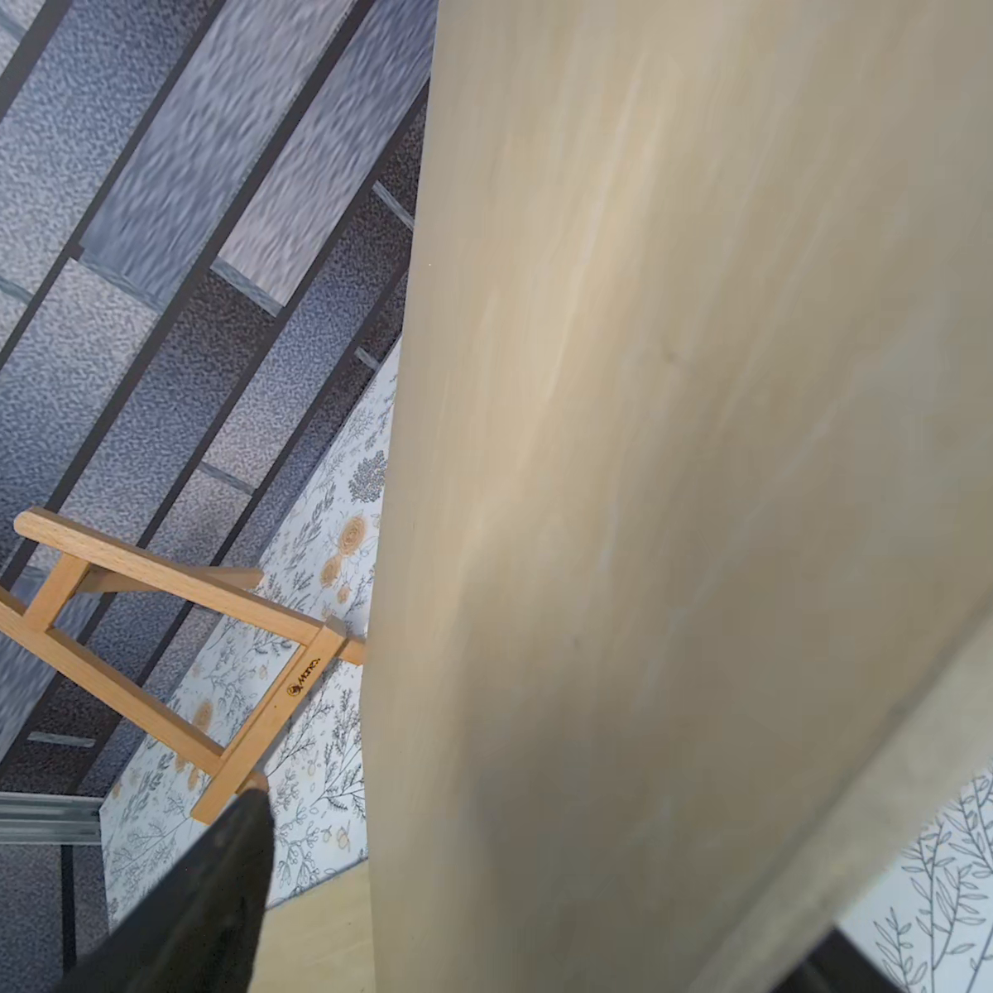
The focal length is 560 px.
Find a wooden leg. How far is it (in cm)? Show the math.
Location: (311, 656)
Endpoints: (197, 819), (339, 620)
Apparent size = sqrt((339 - 197)**2 + (819 - 620)**2) = 244 px
Physical size ~ 19.2 cm
Depth = focal length * physical size / apparent size = 560 * 19.2 / 244 = 44.1 cm
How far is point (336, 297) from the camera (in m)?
0.649
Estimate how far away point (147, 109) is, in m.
0.498
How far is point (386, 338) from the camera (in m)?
0.701
